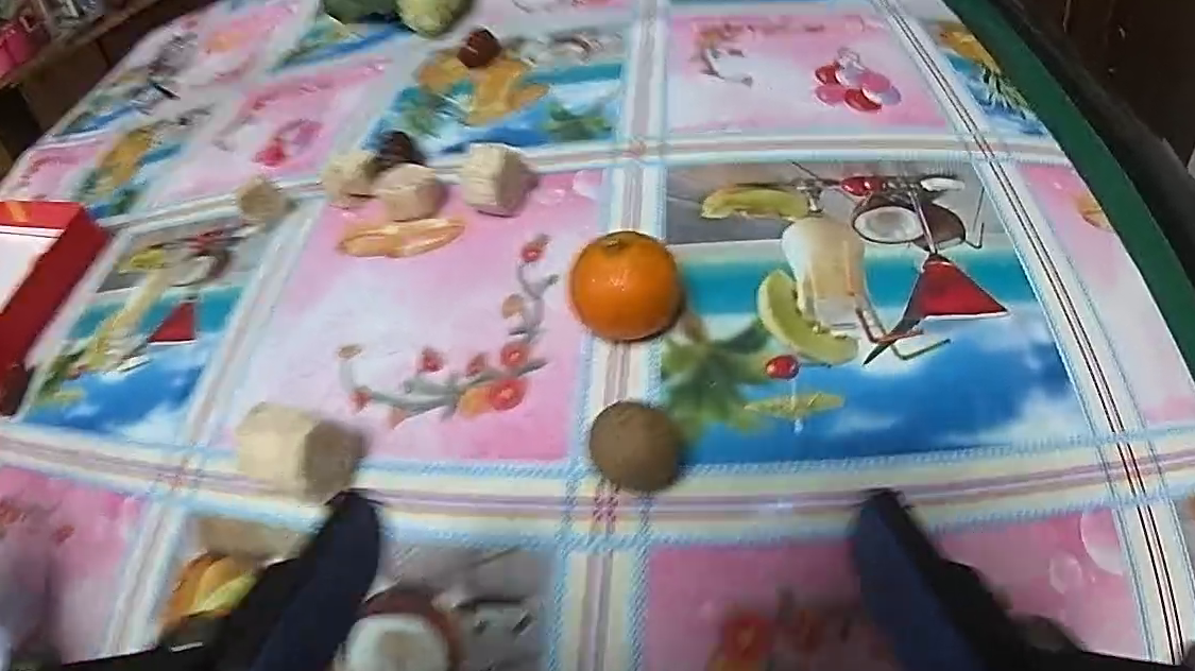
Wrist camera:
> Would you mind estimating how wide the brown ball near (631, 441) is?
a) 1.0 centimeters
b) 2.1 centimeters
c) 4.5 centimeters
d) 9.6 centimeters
b)
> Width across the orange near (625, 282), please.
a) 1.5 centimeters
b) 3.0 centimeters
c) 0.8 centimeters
b)
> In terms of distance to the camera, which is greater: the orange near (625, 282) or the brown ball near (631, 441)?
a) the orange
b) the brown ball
a)
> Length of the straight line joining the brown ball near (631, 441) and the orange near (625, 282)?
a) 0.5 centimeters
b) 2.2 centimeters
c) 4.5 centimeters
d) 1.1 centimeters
c)
